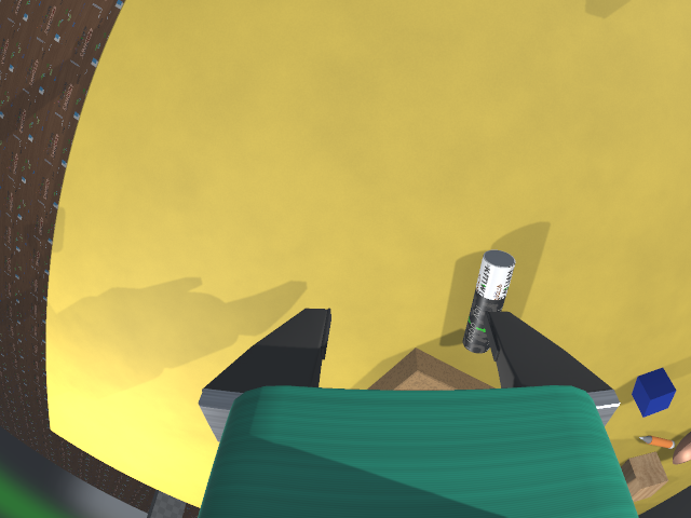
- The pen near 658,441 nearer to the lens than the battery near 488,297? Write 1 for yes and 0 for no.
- 0
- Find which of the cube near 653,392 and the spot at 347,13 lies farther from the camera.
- Looks like the cube near 653,392.
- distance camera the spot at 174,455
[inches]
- 15.1 in, roughly.
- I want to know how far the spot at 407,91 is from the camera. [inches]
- 6.5 in, roughly.
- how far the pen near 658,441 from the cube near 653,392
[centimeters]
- roughly 15.9 cm
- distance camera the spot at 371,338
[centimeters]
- It's about 24.9 cm away.
